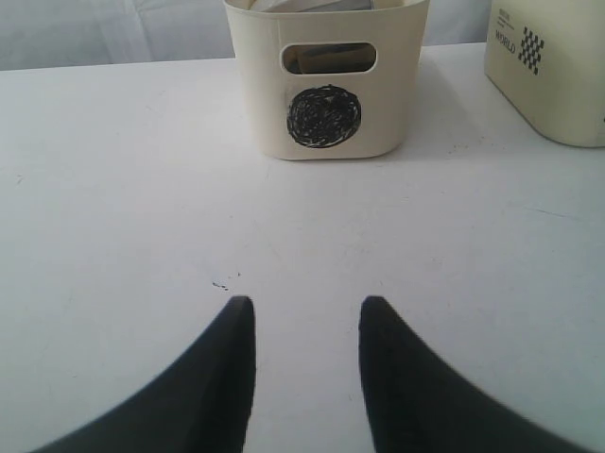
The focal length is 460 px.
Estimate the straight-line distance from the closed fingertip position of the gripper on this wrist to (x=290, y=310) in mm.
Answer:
167

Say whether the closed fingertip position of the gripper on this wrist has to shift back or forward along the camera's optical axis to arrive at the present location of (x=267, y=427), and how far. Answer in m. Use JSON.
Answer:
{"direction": "forward", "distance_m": 0.104}

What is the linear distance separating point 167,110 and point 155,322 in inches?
12.66

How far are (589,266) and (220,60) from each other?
54.3 centimetres

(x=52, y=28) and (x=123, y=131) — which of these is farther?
(x=52, y=28)

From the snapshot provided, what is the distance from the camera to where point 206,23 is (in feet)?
2.18

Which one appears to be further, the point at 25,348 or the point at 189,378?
the point at 25,348

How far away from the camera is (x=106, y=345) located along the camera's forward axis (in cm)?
26.7

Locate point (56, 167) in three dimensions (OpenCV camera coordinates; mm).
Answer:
(-228, -36, 438)

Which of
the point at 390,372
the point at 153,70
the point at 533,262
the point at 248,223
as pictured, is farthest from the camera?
the point at 153,70

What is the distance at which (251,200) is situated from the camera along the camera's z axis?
381 millimetres

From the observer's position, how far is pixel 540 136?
444 mm

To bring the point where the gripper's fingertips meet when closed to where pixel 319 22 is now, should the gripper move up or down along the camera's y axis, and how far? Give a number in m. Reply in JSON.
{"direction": "up", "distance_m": 0.157}

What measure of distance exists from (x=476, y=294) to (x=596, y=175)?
186 millimetres

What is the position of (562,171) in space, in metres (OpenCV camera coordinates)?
(0.219, -0.029, 0.393)

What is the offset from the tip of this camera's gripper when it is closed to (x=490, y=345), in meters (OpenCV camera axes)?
(0.102, 0.045, 0.137)

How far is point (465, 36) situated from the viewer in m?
0.64

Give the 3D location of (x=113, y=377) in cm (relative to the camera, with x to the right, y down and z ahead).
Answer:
(-9.9, 9.2, 25.0)

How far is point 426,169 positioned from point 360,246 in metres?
0.12

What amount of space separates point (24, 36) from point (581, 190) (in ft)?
2.38

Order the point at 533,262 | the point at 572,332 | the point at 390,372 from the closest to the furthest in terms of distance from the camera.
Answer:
the point at 390,372 → the point at 572,332 → the point at 533,262

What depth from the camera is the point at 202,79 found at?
617 mm

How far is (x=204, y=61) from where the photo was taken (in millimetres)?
678

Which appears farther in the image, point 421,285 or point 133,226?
point 133,226

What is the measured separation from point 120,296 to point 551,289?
269 millimetres

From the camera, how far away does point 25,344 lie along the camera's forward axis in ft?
0.88

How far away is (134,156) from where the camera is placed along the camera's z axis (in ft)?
1.48
